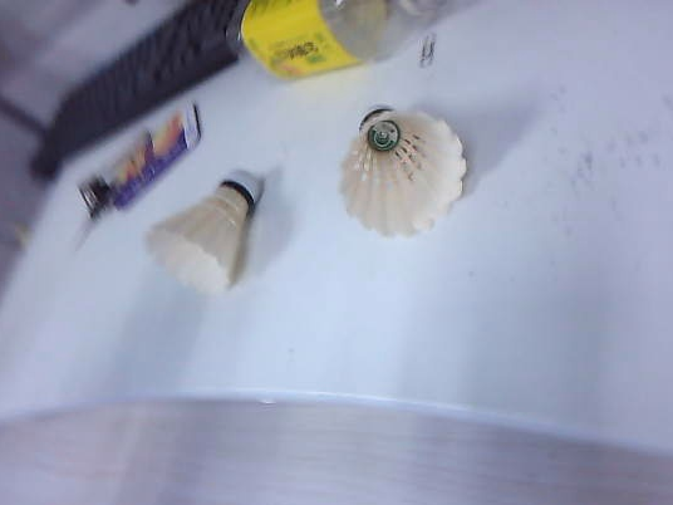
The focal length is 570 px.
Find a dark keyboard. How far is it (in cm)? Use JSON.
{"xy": [145, 76], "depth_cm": 58.2}
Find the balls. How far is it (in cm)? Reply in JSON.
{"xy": [207, 234], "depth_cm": 35.4}
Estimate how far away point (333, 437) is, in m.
0.344
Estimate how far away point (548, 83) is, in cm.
28.2
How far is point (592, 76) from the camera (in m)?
0.267
